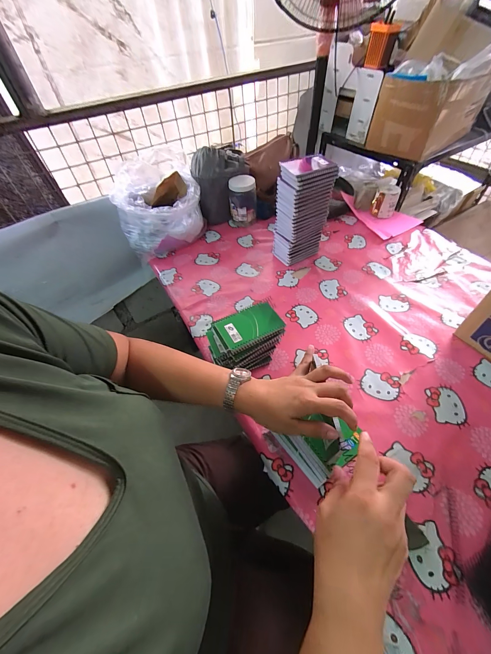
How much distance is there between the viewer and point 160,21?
4.314 feet

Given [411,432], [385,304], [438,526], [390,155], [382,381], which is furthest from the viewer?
[390,155]

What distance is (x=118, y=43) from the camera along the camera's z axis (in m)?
1.258

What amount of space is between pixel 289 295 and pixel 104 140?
0.755 meters

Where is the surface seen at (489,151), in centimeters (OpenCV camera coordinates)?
(121.3, -87.6, 132.8)

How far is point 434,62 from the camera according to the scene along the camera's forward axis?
778 millimetres

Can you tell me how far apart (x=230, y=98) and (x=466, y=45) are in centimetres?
72.9

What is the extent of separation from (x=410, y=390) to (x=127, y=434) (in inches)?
22.83

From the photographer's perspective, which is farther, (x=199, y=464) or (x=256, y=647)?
(x=199, y=464)

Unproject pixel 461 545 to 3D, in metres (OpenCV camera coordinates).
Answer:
(0.340, 0.345, 0.420)

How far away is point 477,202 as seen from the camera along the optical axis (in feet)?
4.835

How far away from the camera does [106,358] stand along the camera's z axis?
1.153 ft

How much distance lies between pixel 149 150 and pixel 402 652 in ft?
4.217

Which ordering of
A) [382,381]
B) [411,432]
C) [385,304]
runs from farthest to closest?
[385,304]
[382,381]
[411,432]

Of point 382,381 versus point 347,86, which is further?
point 347,86

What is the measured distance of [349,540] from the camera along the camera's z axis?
22.8cm

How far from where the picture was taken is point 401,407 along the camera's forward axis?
567 mm

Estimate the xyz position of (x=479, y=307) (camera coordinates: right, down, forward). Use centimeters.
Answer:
(51.9, -4.3, 59.3)

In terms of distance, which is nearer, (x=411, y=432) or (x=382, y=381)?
(x=411, y=432)

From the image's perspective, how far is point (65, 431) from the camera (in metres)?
0.222

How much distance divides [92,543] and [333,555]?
192 millimetres

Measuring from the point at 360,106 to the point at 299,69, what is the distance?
10.69 inches

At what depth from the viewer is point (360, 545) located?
0.730 ft
